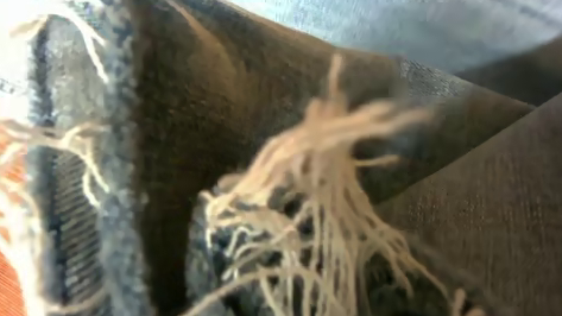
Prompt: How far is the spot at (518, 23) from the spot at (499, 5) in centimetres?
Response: 1.1 cm

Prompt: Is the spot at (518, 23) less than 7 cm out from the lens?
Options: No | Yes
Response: No

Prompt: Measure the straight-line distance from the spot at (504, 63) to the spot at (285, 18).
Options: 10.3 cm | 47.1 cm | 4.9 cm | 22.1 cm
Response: 10.3 cm

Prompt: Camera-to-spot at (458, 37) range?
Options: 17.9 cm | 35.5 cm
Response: 17.9 cm

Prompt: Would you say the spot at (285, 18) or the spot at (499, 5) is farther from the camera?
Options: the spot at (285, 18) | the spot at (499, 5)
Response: the spot at (285, 18)

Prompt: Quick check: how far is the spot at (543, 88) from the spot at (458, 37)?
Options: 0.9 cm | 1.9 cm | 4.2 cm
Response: 4.2 cm

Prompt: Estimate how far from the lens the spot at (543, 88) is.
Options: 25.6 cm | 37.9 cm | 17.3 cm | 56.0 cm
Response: 17.3 cm

